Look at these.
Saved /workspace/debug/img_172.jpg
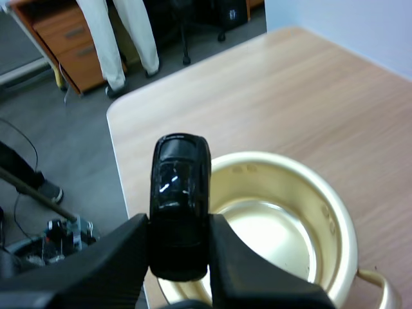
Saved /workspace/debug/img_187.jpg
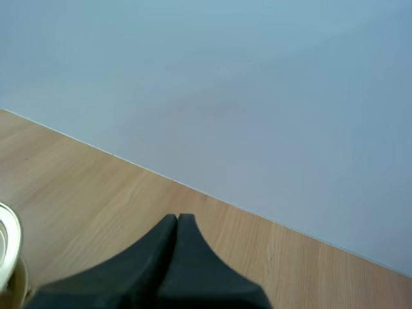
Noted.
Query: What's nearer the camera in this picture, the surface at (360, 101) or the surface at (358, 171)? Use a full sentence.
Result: Of the surface at (360, 101) and the surface at (358, 171), the one in front from the camera's view is the surface at (360, 101).
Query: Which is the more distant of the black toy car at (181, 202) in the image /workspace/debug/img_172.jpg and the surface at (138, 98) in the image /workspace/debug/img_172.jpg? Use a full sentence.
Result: Between the black toy car at (181, 202) in the image /workspace/debug/img_172.jpg and the surface at (138, 98) in the image /workspace/debug/img_172.jpg, the greater distance from the camera belongs to the surface at (138, 98) in the image /workspace/debug/img_172.jpg.
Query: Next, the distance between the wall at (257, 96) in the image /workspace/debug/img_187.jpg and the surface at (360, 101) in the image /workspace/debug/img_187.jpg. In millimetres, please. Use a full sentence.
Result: Measured point to point, the wall at (257, 96) in the image /workspace/debug/img_187.jpg and the surface at (360, 101) in the image /workspace/debug/img_187.jpg are 120mm apart.
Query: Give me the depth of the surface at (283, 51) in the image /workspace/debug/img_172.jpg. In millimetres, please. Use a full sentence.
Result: The z-distance from the camera to the surface at (283, 51) in the image /workspace/debug/img_172.jpg is 477mm.
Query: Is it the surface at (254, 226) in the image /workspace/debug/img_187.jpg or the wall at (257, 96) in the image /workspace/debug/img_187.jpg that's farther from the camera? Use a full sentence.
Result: Comparing the surface at (254, 226) in the image /workspace/debug/img_187.jpg with the wall at (257, 96) in the image /workspace/debug/img_187.jpg, the object at greater depth is the surface at (254, 226) in the image /workspace/debug/img_187.jpg.
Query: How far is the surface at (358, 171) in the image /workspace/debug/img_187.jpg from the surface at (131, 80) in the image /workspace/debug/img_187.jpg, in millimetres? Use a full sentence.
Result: The estimated distance from the surface at (131, 80) in the image /workspace/debug/img_187.jpg to the surface at (358, 171) in the image /workspace/debug/img_187.jpg is 354mm.
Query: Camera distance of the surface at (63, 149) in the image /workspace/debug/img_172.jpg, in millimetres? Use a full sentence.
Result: From the lens, the surface at (63, 149) in the image /workspace/debug/img_172.jpg is about 1422mm away.
